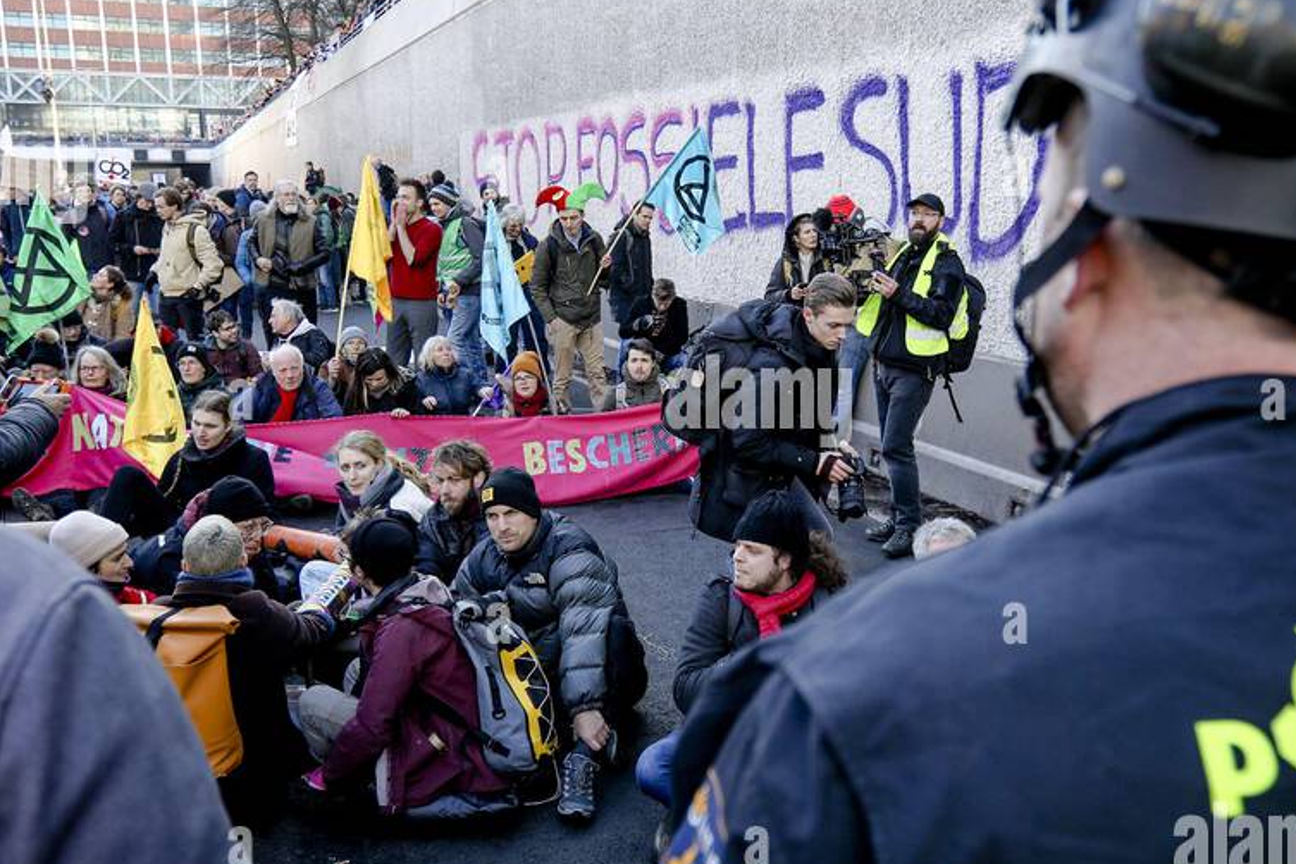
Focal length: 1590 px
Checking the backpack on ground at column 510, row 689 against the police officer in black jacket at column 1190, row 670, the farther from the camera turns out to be the backpack on ground.
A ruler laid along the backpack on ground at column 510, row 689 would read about 0.38 metres.
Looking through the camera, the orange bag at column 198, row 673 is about 3.04 metres away.
